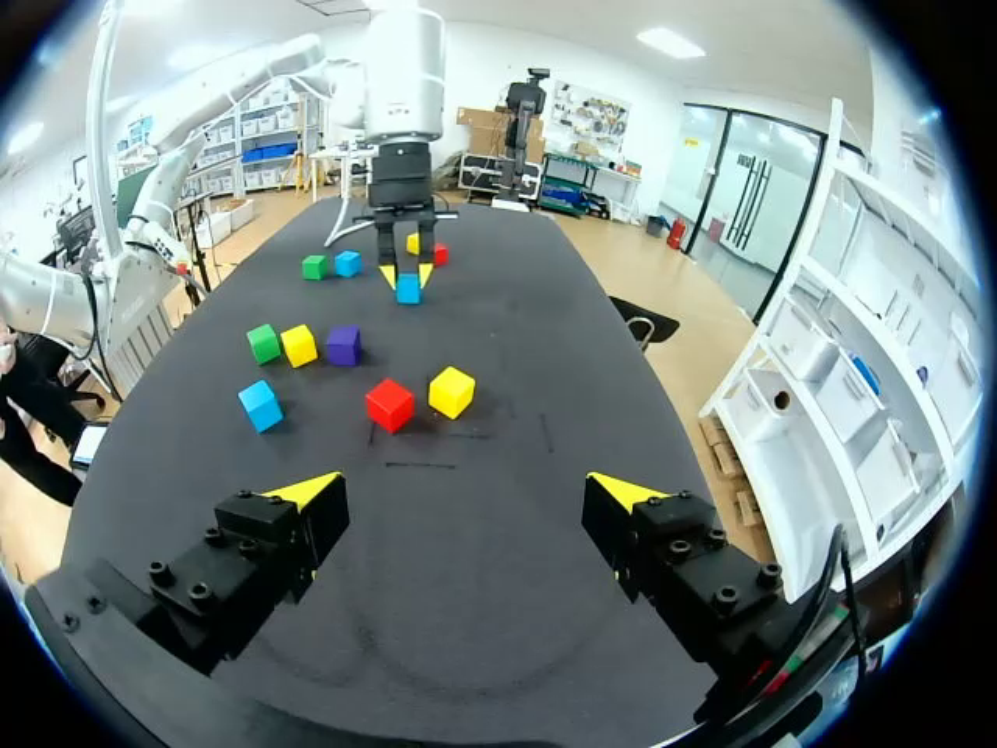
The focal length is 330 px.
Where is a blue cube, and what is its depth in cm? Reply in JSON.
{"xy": [257, 398], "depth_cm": 24.5}
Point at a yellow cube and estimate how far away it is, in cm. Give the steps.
Position in the image: (452, 390)
Endpoints: (439, 412), (462, 373)
Size in pixels = √((462 − 439)² + (412 − 373)²) = 45 px
Physical size ≈ 4.2 cm
Depth = focal length × physical size / size in pixels = 330 × 4.2 / 45 = 30.8 cm
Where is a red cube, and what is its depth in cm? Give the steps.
Position in the image: (390, 401)
Endpoints: (373, 388), (408, 422)
Size in pixels = √((408 − 373)² + (422 − 388)²) = 49 px
Physical size ≈ 4.3 cm
Depth = focal length × physical size / size in pixels = 330 × 4.3 / 49 = 29.0 cm
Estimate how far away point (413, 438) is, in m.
0.28
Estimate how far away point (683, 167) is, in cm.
353.9
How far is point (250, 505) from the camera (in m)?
0.06
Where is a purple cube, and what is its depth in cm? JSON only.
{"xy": [345, 338], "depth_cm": 32.2}
